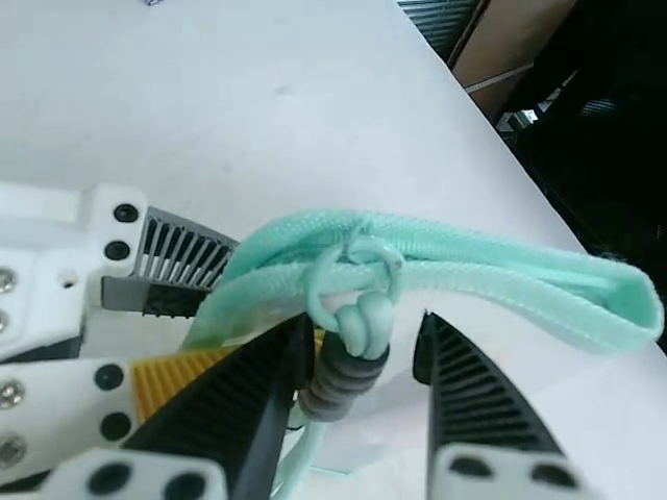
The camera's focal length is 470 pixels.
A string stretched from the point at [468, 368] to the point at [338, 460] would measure 21.2 centimetres.
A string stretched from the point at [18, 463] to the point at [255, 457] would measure 4.9 centimetres.
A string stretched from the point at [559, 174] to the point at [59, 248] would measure 63.0 centimetres.
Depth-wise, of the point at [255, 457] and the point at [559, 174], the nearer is the point at [255, 457].
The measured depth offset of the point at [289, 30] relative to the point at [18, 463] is 35.6 centimetres.
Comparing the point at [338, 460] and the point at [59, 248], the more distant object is the point at [338, 460].
